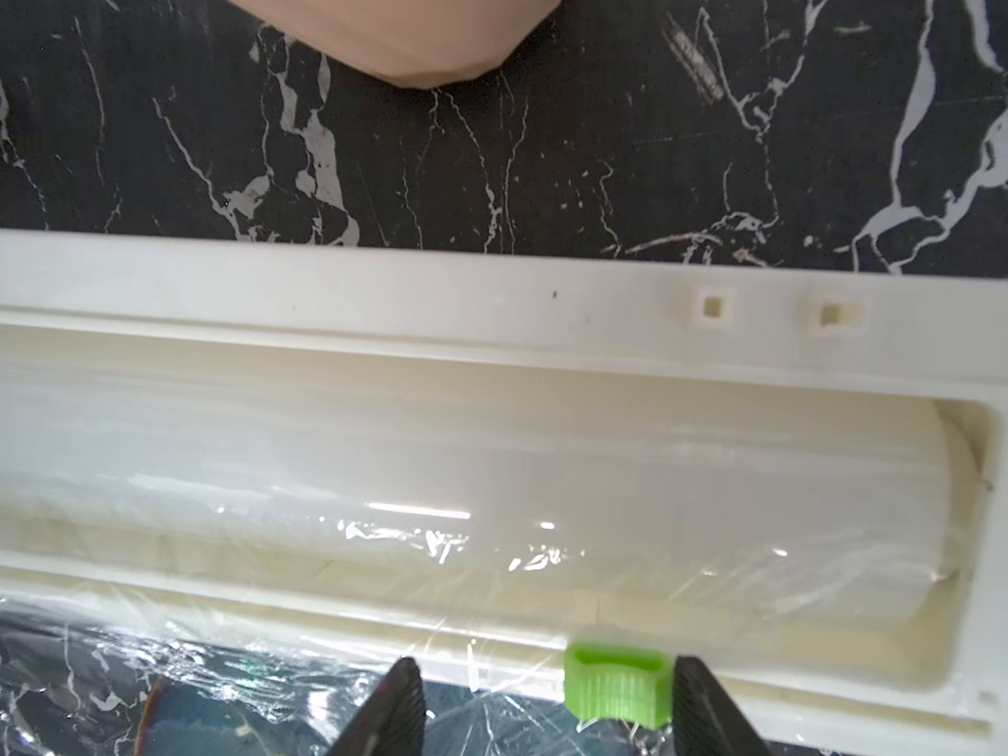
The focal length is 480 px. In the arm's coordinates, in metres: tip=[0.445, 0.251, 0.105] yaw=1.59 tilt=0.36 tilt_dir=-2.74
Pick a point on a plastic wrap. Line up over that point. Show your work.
Plastic wrap: at (34, 690)
Where the gripper would land: (583, 519)
Error right in the picture ≈ -0.258 m
Error up in the picture ≈ -0.093 m
Picture right, in the arm's axes = (cos(yaw), sin(yaw)) = (cos(1.59), sin(1.59)) = (-0.019, 1.000)
Picture up, in the arm's axes = (-sin(yaw), cos(yaw)) = (-1.000, -0.019)
Move = error right × picture right + error up × picture up = -0.258 × (-0.019, 1.000) + (-0.093) × (-1.000, -0.019) = (0.098, -0.256) m
Goal = tip + move = (0.445, 0.251) + (0.098, -0.256) = (0.543, -0.005) m
Length of the move = √(0.098² + (-0.256)²) = 0.274 m
Lined up before moving (within 0.02 m)? 0.274 ≥ 0.02, so no
